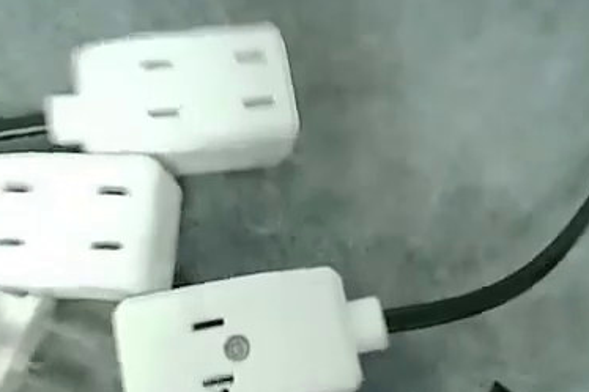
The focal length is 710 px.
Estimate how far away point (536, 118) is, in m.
0.189
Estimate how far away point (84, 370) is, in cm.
16.7
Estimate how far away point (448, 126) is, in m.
0.186
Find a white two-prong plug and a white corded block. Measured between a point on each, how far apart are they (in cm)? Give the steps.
White two-prong plug: pixel (279, 337), depth ≈ 14.6 cm
White corded block: pixel (199, 98), depth ≈ 16.1 cm
Difference in the image plane ≈ 5.6 cm
Depth difference = 16.1 − 14.6 = 1.5 cm
Distance = √(difference in the image plane² + depth difference²) = √(5.6² + 1.5²) = 5.8 cm
